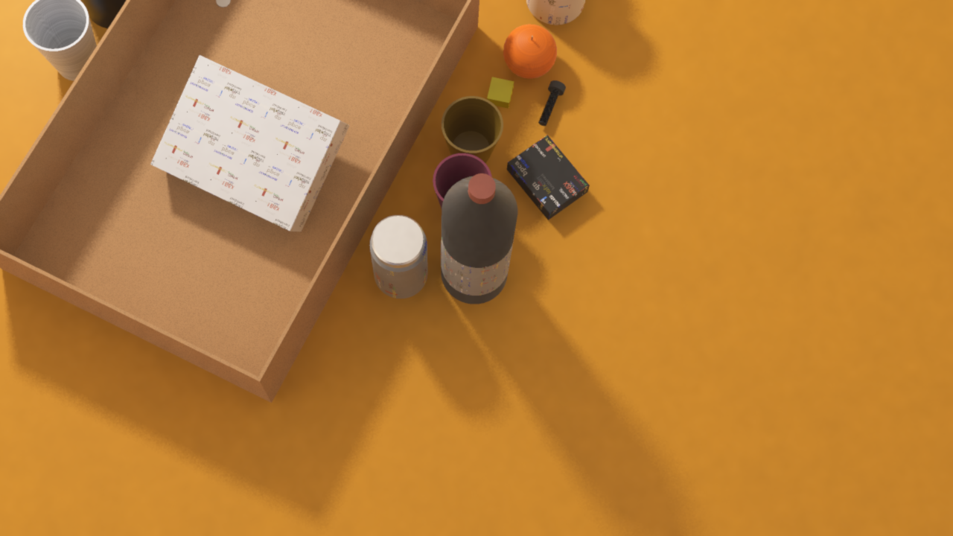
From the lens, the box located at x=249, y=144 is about 1.71 meters away.
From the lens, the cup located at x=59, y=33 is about 1.80 meters away.
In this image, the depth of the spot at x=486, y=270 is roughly 1.61 meters.
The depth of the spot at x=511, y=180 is 1.80 meters.
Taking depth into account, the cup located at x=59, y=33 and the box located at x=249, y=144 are 0.33 meters apart.
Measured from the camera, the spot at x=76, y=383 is 1.69 meters away.
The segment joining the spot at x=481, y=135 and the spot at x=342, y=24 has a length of 0.26 meters.
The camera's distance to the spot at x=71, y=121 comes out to 1.73 meters.
